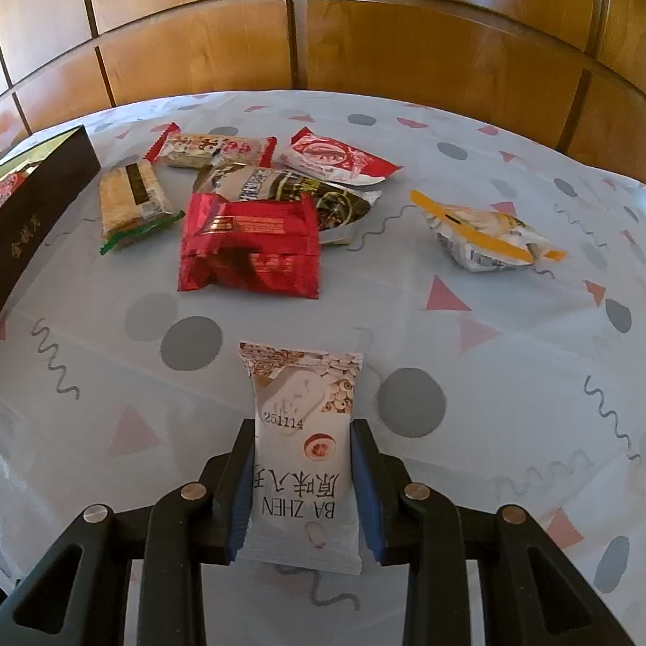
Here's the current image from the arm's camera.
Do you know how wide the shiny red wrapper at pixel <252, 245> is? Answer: 4.4 centimeters
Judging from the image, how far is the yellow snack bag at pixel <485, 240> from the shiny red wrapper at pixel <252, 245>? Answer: 11.3 centimeters
